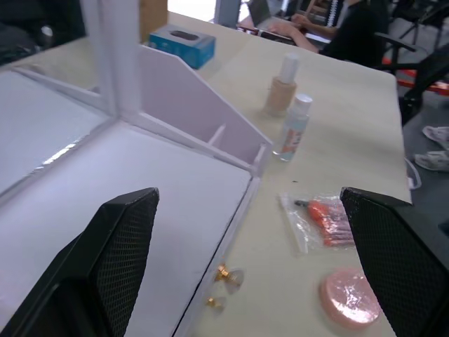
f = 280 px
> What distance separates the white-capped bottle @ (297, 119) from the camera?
Approx. 36 cm
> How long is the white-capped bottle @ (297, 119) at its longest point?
Approx. 10 cm
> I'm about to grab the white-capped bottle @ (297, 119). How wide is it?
Approx. 3 cm
